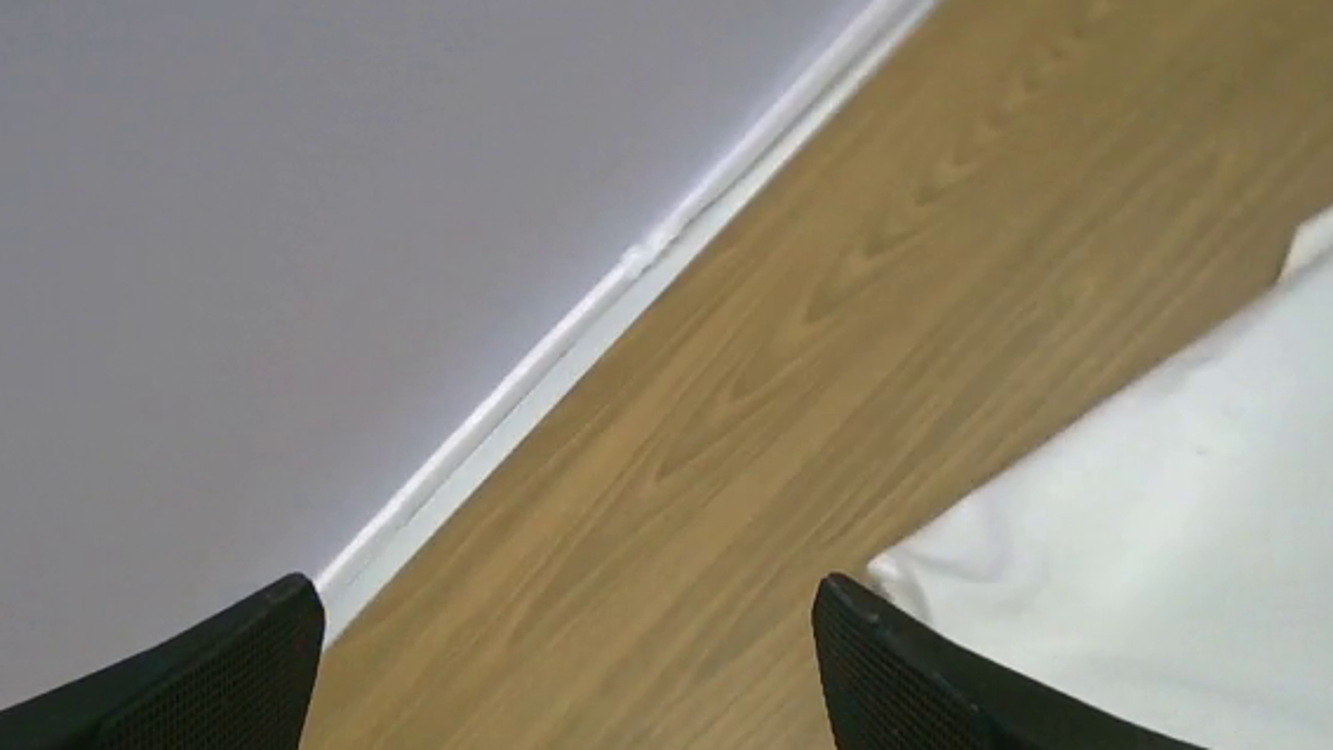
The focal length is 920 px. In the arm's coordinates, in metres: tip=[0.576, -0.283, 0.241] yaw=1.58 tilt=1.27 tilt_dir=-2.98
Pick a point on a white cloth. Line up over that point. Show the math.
White cloth: at (1150, 565)
Where the gripper would land: (858, 722)
Offset right in the picture ~ 0.101 m
Offset up in the picture ~ 0.042 m
Picture right, in the arm's axes = (cos(yaw), sin(yaw)) = (cos(1.58), sin(1.58)) = (-0.009, 1.000)
Picture up, in the arm's axes = (-sin(yaw), cos(yaw)) = (-1.000, -0.009)
Move = offset right * picture right + offset up * picture up = 0.101 * (-0.009, 1.000) + 0.042 * (-1.000, -0.009) = (-0.043, 0.101) m
Target = tip + move = (0.576, -0.283) + (-0.043, 0.101) = (0.533, -0.182) m
Distance to move = sqrt((-0.043)**2 + 0.101**2) = 0.110 m
Lined up to begin with (within 0.02 m)? 0.110 >= 0.02, so no
